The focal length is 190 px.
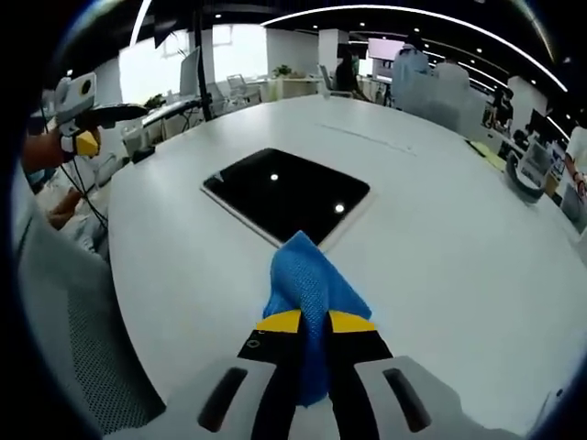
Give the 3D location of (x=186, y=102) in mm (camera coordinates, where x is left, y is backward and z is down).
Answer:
(480, -564, -495)

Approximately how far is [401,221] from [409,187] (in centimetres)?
9.4

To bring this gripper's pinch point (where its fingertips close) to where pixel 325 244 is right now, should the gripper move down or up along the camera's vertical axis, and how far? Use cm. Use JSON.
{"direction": "up", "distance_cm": 3.4}

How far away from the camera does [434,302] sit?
15.1cm

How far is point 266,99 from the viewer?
12.522 ft

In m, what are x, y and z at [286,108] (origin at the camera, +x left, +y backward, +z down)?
(0.074, -0.694, -0.473)

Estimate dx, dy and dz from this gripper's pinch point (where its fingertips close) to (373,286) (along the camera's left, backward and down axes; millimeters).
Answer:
(-55, -42, 5)

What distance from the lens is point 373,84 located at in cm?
387.1

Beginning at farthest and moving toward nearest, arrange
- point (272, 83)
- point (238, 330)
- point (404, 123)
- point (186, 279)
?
point (272, 83) > point (404, 123) > point (186, 279) > point (238, 330)

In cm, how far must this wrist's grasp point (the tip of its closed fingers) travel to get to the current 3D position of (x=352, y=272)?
6.5

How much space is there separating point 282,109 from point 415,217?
67.6 centimetres

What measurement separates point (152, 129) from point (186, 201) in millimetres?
4034

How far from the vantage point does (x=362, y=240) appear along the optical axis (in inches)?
8.25

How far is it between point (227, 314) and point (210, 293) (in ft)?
0.10

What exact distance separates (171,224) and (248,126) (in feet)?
1.36

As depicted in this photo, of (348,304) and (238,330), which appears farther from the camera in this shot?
(238,330)

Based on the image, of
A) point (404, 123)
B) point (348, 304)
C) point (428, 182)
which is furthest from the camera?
point (404, 123)

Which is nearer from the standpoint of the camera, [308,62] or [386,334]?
[386,334]

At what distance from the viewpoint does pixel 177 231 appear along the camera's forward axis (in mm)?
221

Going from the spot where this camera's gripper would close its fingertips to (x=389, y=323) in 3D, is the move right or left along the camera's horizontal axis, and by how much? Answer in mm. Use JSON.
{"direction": "right", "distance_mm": 63}

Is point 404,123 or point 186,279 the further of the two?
point 404,123

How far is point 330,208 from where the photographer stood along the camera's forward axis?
0.24 m

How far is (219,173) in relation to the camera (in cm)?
31.0

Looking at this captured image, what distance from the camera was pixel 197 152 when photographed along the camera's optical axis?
40.7 cm

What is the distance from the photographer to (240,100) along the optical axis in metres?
3.31

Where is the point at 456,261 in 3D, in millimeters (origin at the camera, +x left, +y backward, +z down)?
(-186, -181, 47)

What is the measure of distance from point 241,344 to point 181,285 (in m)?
0.09
